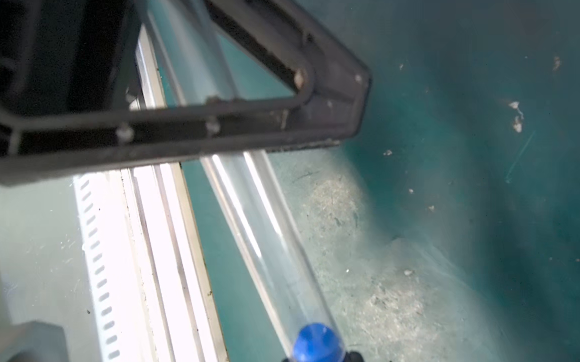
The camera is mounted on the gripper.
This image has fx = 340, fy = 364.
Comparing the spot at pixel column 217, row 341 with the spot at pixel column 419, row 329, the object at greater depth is the spot at pixel column 217, row 341.
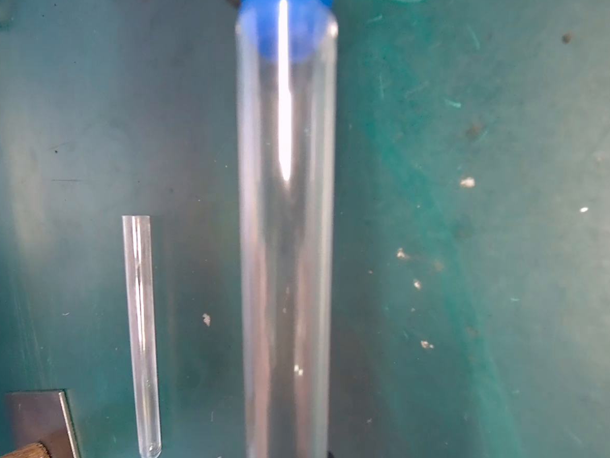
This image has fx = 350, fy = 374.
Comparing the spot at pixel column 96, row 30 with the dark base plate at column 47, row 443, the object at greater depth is the dark base plate at column 47, row 443.
